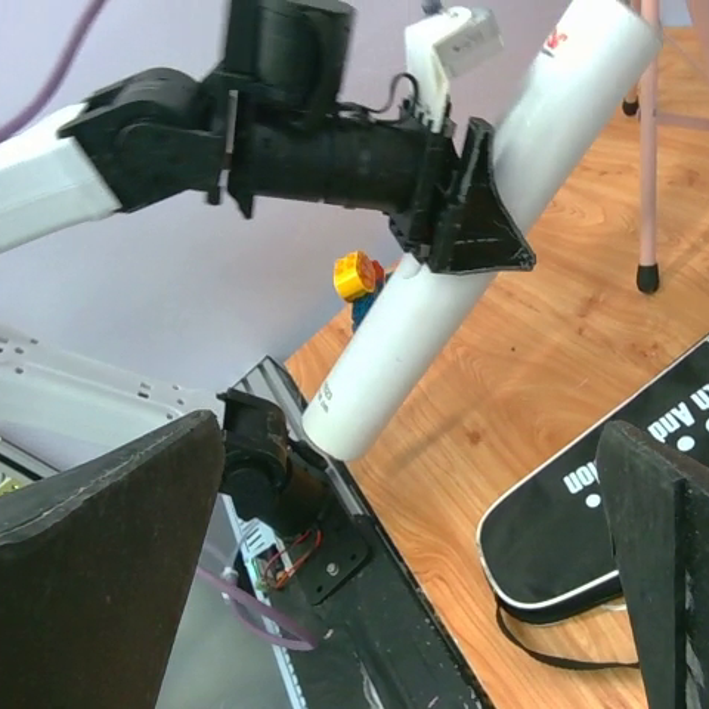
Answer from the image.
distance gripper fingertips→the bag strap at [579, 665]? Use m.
0.330 m.
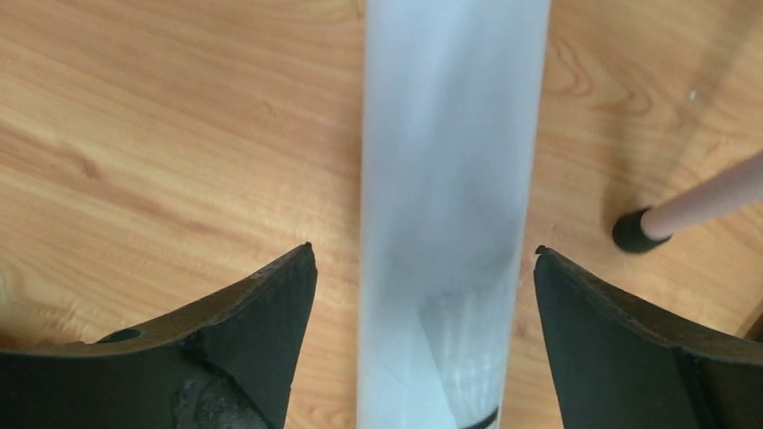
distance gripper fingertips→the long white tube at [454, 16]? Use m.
0.077 m.
